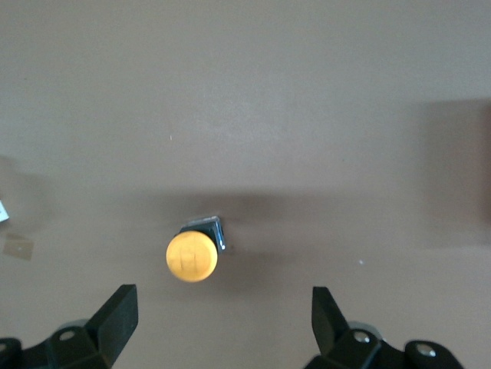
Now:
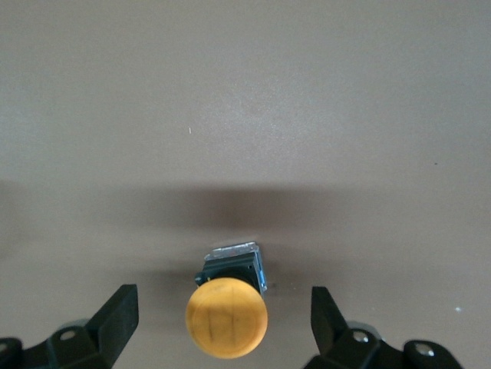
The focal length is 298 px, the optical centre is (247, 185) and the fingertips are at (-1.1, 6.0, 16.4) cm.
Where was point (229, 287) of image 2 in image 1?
[192, 236]
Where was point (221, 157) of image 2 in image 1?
[193, 156]
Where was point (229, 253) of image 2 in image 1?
[198, 222]
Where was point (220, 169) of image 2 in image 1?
[192, 165]
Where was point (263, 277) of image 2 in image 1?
[222, 239]
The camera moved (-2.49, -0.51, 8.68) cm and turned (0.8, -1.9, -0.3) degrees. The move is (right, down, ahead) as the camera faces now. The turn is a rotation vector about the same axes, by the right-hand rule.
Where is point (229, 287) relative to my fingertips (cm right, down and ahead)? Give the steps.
Same point in image 1: (192, 236)
Lens distortion: small
With the camera's turn undone = (192, 236) rotated by (-0.8, 1.9, 0.3) degrees = (202, 240)
Shift in y = 240 − 287 = -47 px
Pixels from centre = 240 − 185 = 55 px
Depth = (focal length × move down − pixels from centre × move ahead) / shift = (298 × (-0.51) − 55 × 8.68) / (-47) = (-151.98 − 477.4) / (-47) = -629.38 / (-47) = 13.4 cm
Right of the camera = (x − centre x) × depth / focal length = (229 − 247) × 13.4 / 298 = -0.8 cm
Down from the camera = (y − centre y) × depth / focal length = (287 − 185) × 13.4 / 298 = 4.6 cm
From the fingertips = (right, down, depth) − fingertips = (-0.8, 4.6, 13.4) − (-1.1, 6.0, 16.4) = (0.3, -1.4, -3.0) cm
Between the fingers? maybe
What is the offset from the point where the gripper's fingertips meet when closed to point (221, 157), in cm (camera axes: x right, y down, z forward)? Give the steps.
Same point in image 1: (193, 156)
Lens distortion: small
With the camera's turn undone = (193, 156) rotated by (-0.8, 1.9, 0.3) degrees = (203, 160)
Shift in x = 203 − 221 = -18 px
Pixels from centre = 203 − 247 = -44 px
Depth = (focal length × move right − pixels from centre × move ahead) / shift = (298 × (-2.49) − (-44) × 8.68) / (-18) = (-742.02 − (-381.92)) / (-18) = -360.1 / (-18) = 20.0 cm
Right of the camera = (x − centre x) × depth / focal length = (221 − 247) × 20.0 / 298 = -1.7 cm
Down from the camera = (y − centre y) × depth / focal length = (157 − 185) × 20.0 / 298 = -1.9 cm
From the fingertips = (right, down, depth) − fingertips = (-1.7, -1.9, 20.0) − (-1.1, 6.0, 16.4) = (-0.6, -7.9, 3.6) cm
Between the fingers? no
